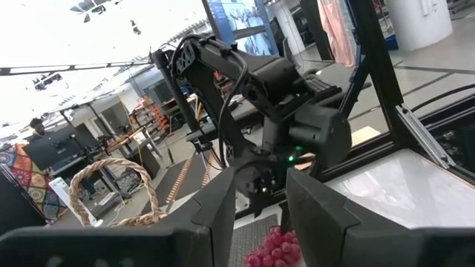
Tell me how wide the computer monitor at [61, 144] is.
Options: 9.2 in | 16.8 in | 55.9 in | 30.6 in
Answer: 16.8 in
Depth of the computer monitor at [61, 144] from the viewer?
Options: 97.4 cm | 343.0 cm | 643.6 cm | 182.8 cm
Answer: 343.0 cm
